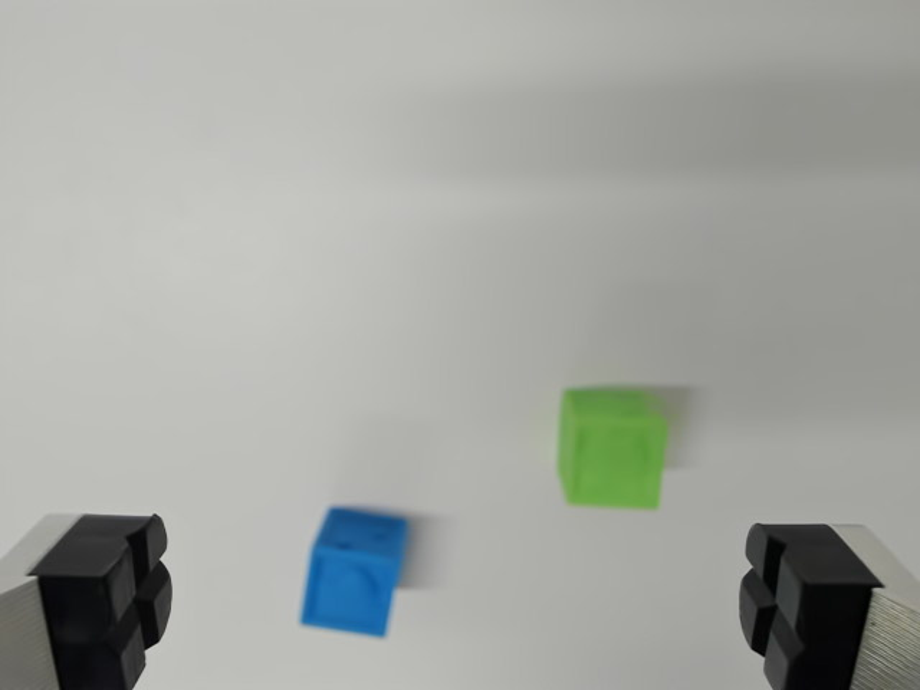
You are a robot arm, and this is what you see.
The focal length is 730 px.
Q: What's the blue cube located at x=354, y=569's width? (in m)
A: 0.055 m
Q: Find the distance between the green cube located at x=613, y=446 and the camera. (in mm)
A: 425 mm
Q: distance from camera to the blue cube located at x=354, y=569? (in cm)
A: 45.0 cm
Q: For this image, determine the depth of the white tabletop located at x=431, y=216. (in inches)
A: 17.3 in
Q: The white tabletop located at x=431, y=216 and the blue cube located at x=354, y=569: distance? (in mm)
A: 222 mm
